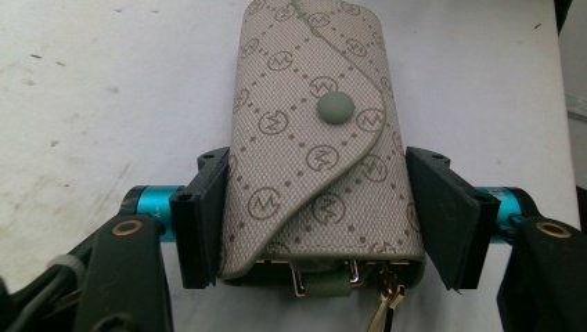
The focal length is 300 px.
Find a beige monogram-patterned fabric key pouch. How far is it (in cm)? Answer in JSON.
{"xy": [320, 210], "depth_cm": 7.6}
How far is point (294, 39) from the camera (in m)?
0.097
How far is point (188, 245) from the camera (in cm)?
6.9
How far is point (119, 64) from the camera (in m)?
0.139
